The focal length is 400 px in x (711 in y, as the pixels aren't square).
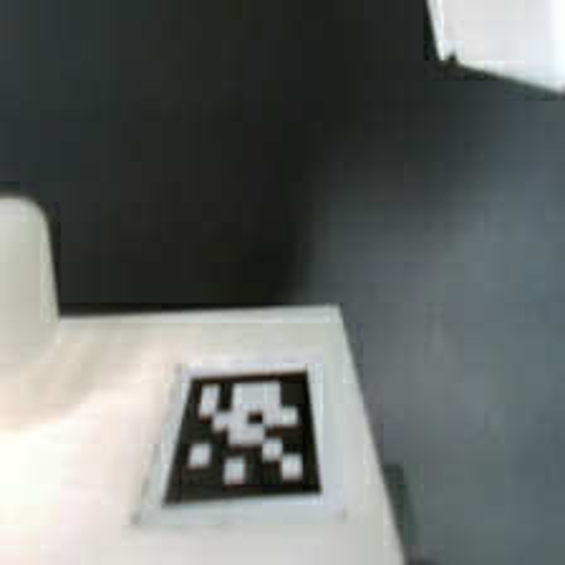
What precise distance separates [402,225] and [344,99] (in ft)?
0.08

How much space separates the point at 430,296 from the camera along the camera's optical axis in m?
0.11

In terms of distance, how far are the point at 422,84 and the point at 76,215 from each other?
8.9cm

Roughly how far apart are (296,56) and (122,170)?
0.153ft

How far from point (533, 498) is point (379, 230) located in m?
0.07

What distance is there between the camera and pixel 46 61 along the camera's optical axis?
96mm

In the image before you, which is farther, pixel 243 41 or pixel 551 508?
pixel 551 508

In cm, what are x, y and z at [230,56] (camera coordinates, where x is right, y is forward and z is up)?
(-1.4, 9.7, 3.0)

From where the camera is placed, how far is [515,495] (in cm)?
12.4

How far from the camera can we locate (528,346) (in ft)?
0.38

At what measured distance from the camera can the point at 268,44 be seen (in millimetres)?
96

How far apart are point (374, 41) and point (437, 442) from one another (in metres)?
0.07

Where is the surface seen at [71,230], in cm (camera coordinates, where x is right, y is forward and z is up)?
(-5.5, 10.3, 0.7)

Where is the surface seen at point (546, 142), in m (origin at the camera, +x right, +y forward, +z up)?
(0.067, 0.104, 0.020)

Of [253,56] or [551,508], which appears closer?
[253,56]

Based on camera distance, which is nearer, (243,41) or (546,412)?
(243,41)

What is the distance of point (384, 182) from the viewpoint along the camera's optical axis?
10.4 cm

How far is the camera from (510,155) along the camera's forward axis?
0.10 m

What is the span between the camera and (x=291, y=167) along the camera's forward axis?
10.2 cm

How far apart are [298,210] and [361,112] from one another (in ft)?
0.07

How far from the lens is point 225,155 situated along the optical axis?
0.10 metres
